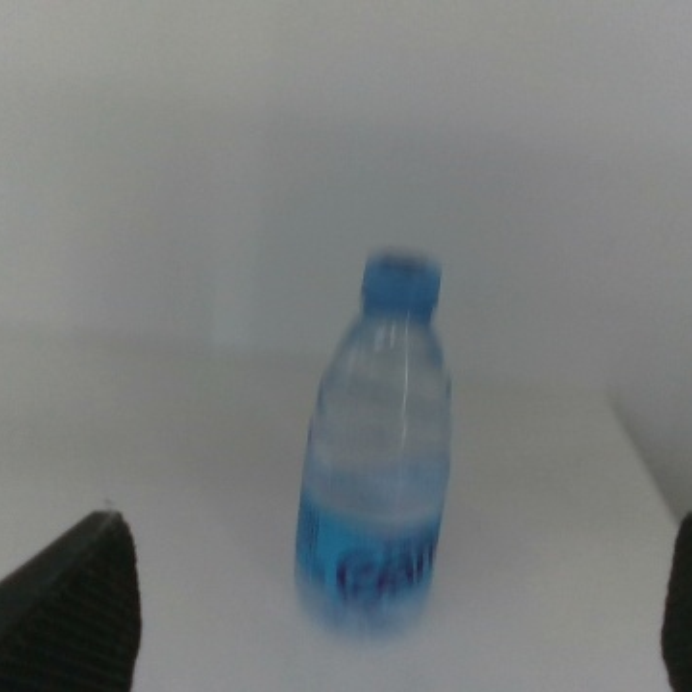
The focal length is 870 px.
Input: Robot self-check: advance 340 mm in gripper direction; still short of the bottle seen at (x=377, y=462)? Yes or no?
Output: No
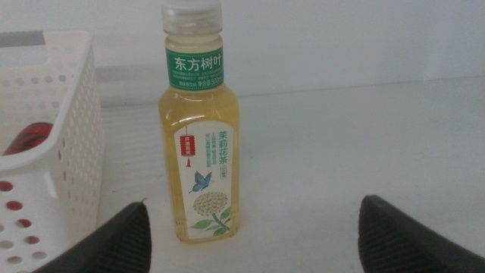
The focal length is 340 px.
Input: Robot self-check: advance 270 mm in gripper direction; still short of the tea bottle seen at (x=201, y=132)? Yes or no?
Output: No
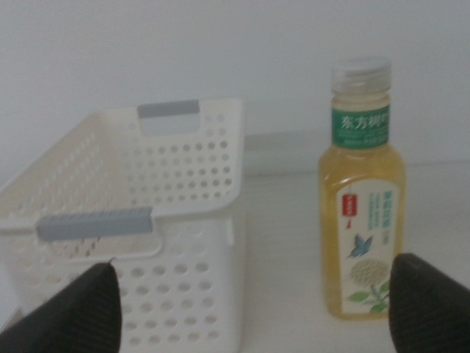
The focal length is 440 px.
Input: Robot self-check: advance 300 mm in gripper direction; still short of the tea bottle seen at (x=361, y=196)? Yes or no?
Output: No
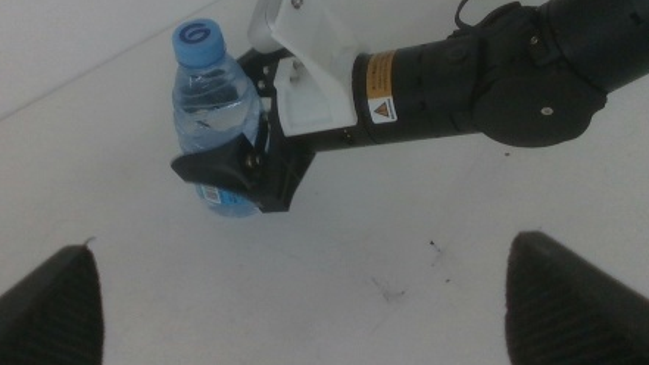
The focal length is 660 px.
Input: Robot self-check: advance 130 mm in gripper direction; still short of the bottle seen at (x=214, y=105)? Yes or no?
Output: Yes
